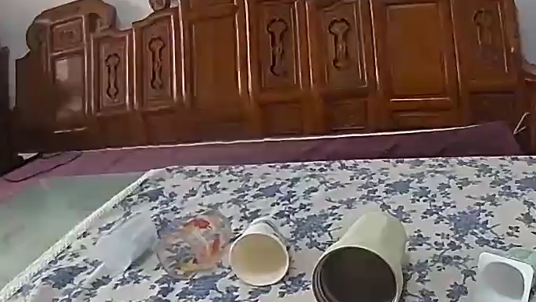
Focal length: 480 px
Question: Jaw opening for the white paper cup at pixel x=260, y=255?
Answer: 7.4 centimeters.

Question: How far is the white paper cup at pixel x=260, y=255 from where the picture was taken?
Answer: 58.3 centimeters.

